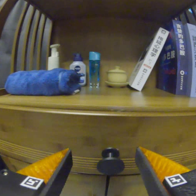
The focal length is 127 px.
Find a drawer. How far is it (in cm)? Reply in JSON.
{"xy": [70, 134], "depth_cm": 17.6}
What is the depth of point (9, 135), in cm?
18.3
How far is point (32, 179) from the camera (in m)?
0.065
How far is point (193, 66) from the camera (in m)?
0.260
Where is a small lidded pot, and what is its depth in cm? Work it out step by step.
Location: (117, 76)
Opposite edges: (107, 77), (127, 77)
Apparent span = 127 - 107 = 20 px
Actual span ≈ 6.5 cm
Distance from the camera = focal length × actual span / apparent span = 127 × 6.5 / 20 = 41.3 cm
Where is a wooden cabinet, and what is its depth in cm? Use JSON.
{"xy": [108, 128], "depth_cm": 17.3}
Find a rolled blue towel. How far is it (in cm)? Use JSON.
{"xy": [42, 82], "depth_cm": 23.0}
